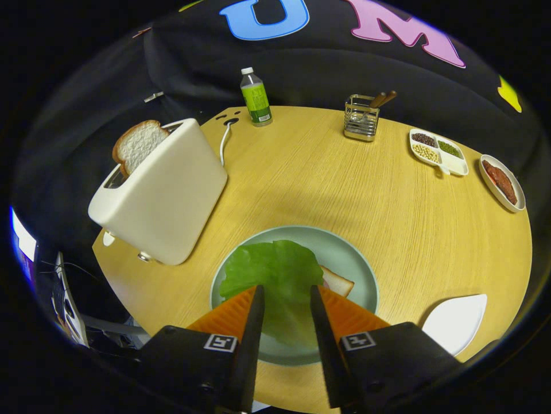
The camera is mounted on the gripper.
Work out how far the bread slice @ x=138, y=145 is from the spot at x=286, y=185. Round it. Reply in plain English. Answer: A straight line from the bread slice @ x=138, y=145 to the spot at x=286, y=185 would be 10 inches long.
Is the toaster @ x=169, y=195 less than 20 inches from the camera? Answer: yes
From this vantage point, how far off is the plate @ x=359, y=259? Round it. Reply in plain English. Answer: From the viewpoint of this photo, the plate @ x=359, y=259 is 8 inches away.
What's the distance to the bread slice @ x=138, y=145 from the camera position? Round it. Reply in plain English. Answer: The bread slice @ x=138, y=145 has a depth from the camera of 8 inches.
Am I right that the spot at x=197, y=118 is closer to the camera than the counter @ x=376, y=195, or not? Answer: no
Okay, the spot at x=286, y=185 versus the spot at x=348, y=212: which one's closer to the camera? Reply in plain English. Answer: The nearer to the camera, of the spot at x=286, y=185 and the spot at x=348, y=212, is the spot at x=348, y=212.
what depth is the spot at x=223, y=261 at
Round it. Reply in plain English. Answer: From the look of it, the spot at x=223, y=261 is 8 inches from the camera.
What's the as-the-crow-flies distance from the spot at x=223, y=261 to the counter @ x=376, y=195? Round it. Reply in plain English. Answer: The spot at x=223, y=261 and the counter @ x=376, y=195 sit about 10 inches from each other.
